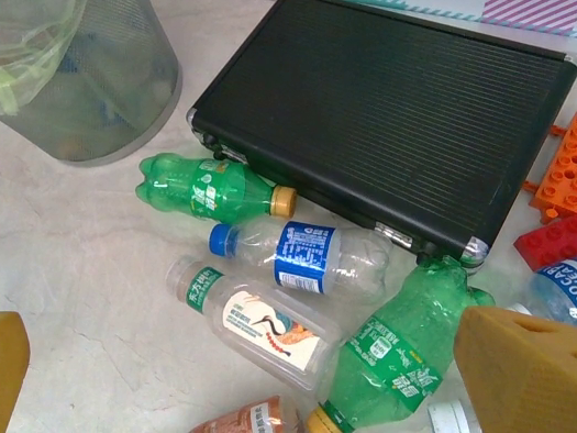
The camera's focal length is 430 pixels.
Need the left-right offset of the green bottle at pixel (224, 191) wrt the fingertips. In centimeters, please. Digits only. Count right as positive. -1.1
The green bottle at pixel (224, 191): still ahead of the fingertips after they advance 10 centimetres in the direction they face? Reply YES or NO. YES
How far does the hand need to go straight ahead to be even with the blue label at pixel (302, 246), in centimeters? Digits only. 22.0
